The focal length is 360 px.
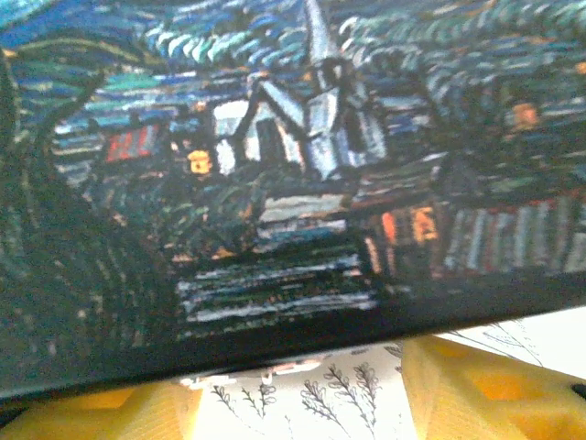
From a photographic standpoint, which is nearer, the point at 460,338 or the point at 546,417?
the point at 546,417

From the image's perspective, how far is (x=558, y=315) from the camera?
0.13 m

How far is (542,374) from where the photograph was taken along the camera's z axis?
6.7cm

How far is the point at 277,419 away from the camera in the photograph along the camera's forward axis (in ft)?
0.40

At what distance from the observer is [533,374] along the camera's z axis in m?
0.07

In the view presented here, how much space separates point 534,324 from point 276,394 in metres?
0.10

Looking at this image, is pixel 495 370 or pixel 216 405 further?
pixel 216 405

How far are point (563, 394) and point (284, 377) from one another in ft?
0.28

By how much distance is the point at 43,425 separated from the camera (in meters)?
0.06

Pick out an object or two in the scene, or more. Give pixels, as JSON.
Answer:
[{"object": "lid", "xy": [275, 184]}]

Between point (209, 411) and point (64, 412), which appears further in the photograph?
point (209, 411)

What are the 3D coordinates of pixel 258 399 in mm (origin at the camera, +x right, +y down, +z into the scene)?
(-13, 61, 122)

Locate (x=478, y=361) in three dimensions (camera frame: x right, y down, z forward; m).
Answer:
(0.038, 0.029, 0.073)

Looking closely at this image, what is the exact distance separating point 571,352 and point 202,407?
13.3cm

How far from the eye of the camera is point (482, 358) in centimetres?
7.4

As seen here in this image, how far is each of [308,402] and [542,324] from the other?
9.0cm

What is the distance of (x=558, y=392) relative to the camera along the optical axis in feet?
0.20

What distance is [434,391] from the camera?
0.07 meters
